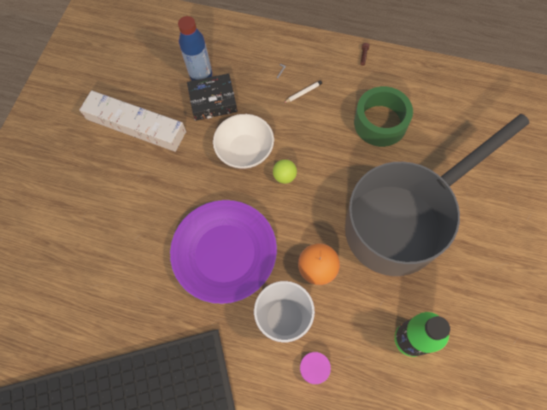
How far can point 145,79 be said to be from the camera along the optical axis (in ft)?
3.19

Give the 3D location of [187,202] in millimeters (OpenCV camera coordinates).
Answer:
(-155, -4, 874)

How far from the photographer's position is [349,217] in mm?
758

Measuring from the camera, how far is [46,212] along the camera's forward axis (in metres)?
0.88

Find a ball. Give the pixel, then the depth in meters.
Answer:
[285,171], 0.845 meters

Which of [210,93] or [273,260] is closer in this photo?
[273,260]

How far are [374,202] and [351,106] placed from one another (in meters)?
0.20

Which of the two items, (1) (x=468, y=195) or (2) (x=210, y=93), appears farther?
(2) (x=210, y=93)

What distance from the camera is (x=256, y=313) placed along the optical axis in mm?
723

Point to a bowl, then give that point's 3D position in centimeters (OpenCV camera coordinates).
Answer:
[243, 141], at (-5.7, -12.0, 91.0)

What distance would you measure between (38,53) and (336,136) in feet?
4.78

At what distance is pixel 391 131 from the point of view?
85.8 centimetres

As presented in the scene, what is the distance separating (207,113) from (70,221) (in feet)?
1.04

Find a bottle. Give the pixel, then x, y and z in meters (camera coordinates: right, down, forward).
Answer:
[422,334], at (0.202, 0.175, 0.655)

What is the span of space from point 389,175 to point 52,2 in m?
1.73

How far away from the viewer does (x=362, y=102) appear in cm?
88.1

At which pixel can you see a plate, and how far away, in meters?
(223, 251), 0.835 meters

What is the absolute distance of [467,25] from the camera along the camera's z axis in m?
1.83

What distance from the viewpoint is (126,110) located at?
906 mm

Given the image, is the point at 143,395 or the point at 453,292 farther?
the point at 453,292

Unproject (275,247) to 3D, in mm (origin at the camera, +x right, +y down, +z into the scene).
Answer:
(4, 71, 815)
